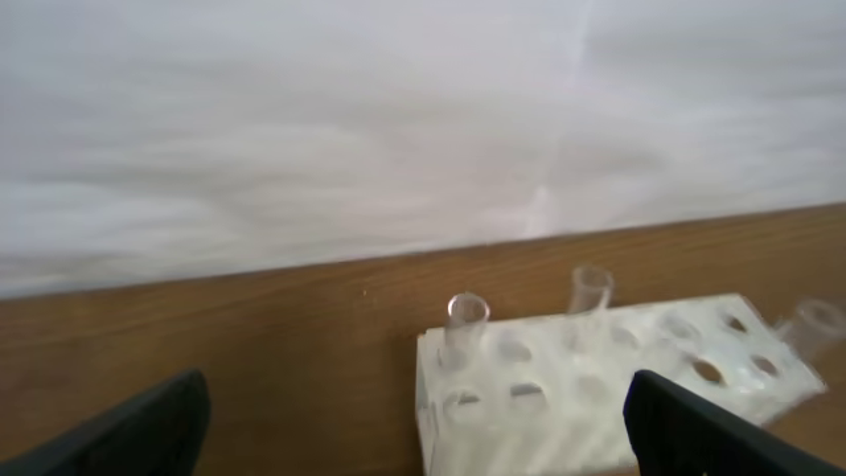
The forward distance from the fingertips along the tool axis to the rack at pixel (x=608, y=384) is 8 cm.
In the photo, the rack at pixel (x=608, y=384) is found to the right of the gripper.
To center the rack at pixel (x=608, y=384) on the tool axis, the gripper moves 8 cm right and 7 cm down.
